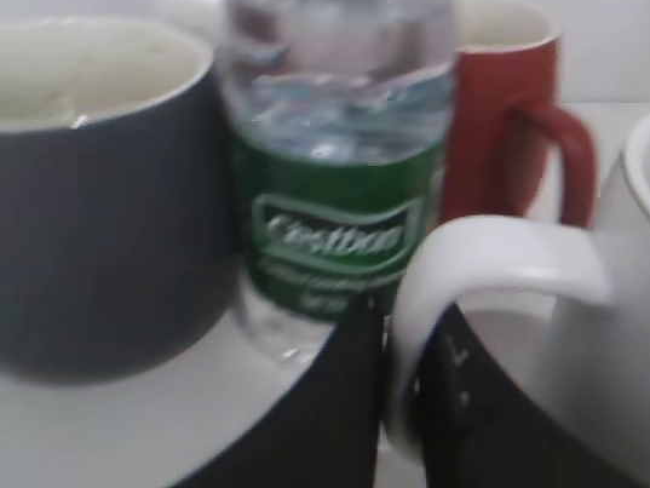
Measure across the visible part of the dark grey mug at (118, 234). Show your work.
Physical size ≈ 10.9 cm
Opposite edges: (118, 18), (118, 373)
Size in pixels = 373 − 18 = 355 px
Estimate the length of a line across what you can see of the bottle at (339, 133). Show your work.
Physical size ≈ 5.4 cm
Opposite edges: (234, 133), (446, 133)
Size in pixels = 446 − 234 = 212 px
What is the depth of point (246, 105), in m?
0.143
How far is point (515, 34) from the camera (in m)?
0.245
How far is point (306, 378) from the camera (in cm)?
8.5
